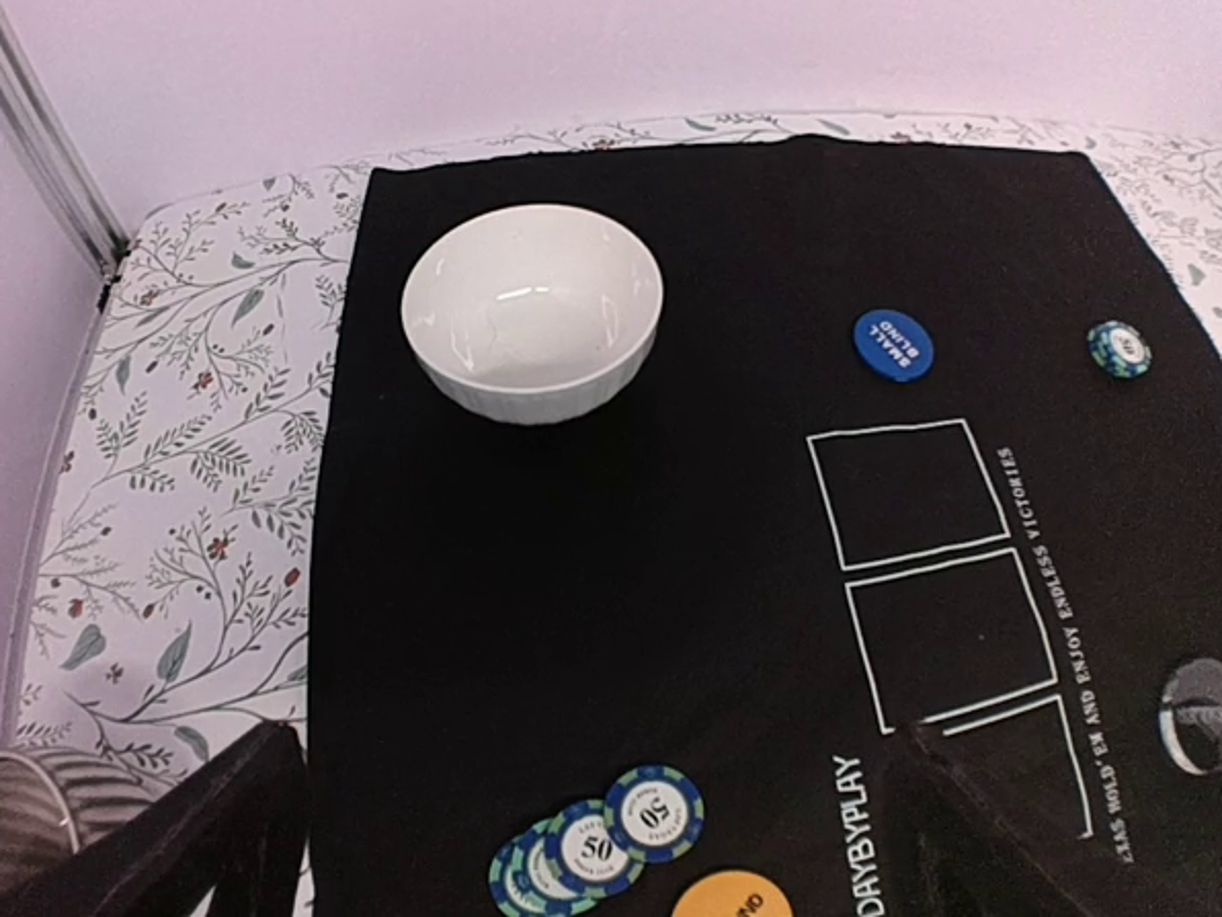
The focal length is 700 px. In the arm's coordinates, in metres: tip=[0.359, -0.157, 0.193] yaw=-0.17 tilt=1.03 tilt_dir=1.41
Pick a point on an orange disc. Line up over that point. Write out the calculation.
Orange disc: pixel (726, 895)
Where the gripper would land: (599, 806)
Error right in the image ~ 0.049 m
Error up in the image ~ -0.039 m
Image right, in the arm's axes = (cos(yaw), sin(yaw)) = (cos(-0.17), sin(-0.17)) = (0.986, -0.169)
Image up, in the arm's axes = (-sin(yaw), cos(yaw)) = (0.169, 0.986)
Move = error right * image right + error up * image up = 0.049 * (0.986, -0.169) + (-0.039) * (0.169, 0.986) = (0.042, -0.047) m
Goal = tip + move = (0.359, -0.157) + (0.042, -0.047) = (0.401, -0.204) m
Distance to move = sqrt(0.042**2 + (-0.047)**2) = 0.063 m
Lined up before moving (within 0.02 m)? 0.063 >= 0.02, so no
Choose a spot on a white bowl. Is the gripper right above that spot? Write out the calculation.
White bowl: pixel (530, 310)
Where the gripper would land: (599, 806)
Error right in the image ~ -0.034 m
Error up in the image ~ 0.234 m
Image right, in the arm's axes = (cos(yaw), sin(yaw)) = (cos(-0.17), sin(-0.17)) = (0.986, -0.169)
Image up, in the arm's axes = (-sin(yaw), cos(yaw)) = (0.169, 0.986)
Move = error right * image right + error up * image up = -0.034 * (0.986, -0.169) + 0.234 * (0.169, 0.986) = (0.006, 0.236) m
Goal = tip + move = (0.359, -0.157) + (0.006, 0.236) = (0.365, 0.079) m
Distance to move = sqrt(0.006**2 + 0.236**2) = 0.236 m
Lined up (within 0.02 m)? 0.236 >= 0.02, so no
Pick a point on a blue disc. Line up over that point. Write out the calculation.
Blue disc: pixel (894, 343)
Where the gripper would land: (599, 806)
Error right in the image ~ 0.168 m
Error up in the image ~ 0.229 m
Image right, in the arm's axes = (cos(yaw), sin(yaw)) = (cos(-0.17), sin(-0.17)) = (0.986, -0.169)
Image up, in the arm's axes = (-sin(yaw), cos(yaw)) = (0.169, 0.986)
Move = error right * image right + error up * image up = 0.168 * (0.986, -0.169) + 0.229 * (0.169, 0.986) = (0.204, 0.197) m
Goal = tip + move = (0.359, -0.157) + (0.204, 0.197) = (0.563, 0.040) m
Distance to move = sqrt(0.204**2 + 0.197**2) = 0.284 m
Lined up before moving (within 0.02 m)? 0.284 >= 0.02, so no
